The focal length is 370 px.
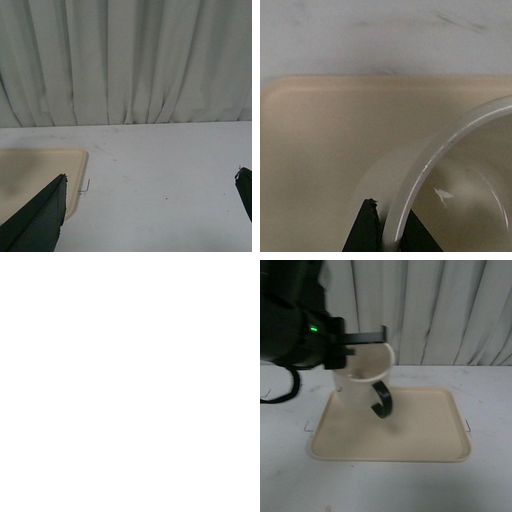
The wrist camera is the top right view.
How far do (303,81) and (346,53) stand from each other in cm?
5.2

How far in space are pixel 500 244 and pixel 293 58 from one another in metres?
0.240

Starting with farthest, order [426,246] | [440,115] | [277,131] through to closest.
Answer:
[440,115] → [277,131] → [426,246]

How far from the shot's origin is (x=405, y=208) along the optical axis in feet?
0.278

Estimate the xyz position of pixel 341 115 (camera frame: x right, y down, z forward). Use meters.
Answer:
(-0.038, -0.009, 0.312)

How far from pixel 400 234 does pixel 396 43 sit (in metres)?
0.290

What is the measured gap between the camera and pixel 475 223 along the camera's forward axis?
0.171m

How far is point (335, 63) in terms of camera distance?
1.098 feet

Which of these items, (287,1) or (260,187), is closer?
(260,187)

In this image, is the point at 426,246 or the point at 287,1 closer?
the point at 426,246

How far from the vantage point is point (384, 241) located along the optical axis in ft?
0.272

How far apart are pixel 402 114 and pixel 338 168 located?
7.3cm

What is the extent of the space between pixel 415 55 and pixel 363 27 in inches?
2.27

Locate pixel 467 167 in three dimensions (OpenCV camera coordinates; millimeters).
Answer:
(36, 19, 173)

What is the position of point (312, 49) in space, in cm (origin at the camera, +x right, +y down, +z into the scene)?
(-6.8, -7.1, 34.0)

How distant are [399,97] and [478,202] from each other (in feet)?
0.554

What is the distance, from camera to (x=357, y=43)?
0.349 metres

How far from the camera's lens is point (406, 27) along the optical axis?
365 millimetres

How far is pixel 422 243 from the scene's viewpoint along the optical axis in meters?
0.082

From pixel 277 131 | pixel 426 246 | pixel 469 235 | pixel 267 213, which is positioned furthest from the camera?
pixel 277 131

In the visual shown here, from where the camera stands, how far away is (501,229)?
0.555 ft

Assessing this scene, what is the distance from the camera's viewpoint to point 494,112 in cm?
8.9

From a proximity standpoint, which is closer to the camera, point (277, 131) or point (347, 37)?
point (277, 131)
